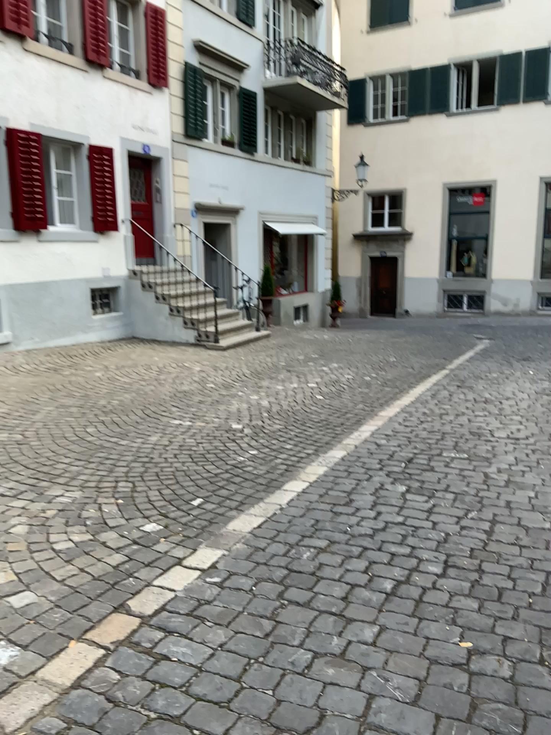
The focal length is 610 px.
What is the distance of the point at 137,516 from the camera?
3217 mm

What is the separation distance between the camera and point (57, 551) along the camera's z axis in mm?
2785

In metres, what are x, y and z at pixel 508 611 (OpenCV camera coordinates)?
(0.89, 0.94, 2.34)

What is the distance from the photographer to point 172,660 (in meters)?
2.06

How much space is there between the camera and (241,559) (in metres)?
2.78

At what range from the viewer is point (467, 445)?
4.61m

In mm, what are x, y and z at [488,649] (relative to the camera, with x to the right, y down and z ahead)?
(729, 978, 2109)

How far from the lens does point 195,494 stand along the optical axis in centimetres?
359

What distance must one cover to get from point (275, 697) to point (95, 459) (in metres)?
2.62

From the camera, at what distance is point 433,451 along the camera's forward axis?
14.7 feet

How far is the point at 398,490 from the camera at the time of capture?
366cm

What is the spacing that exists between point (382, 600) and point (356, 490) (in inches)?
50.5

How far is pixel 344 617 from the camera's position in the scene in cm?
230

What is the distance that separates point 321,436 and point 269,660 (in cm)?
292

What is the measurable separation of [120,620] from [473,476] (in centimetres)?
246

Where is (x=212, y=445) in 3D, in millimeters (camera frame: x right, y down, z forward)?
(-482, 597, 4582)

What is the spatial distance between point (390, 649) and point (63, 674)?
43.0 inches
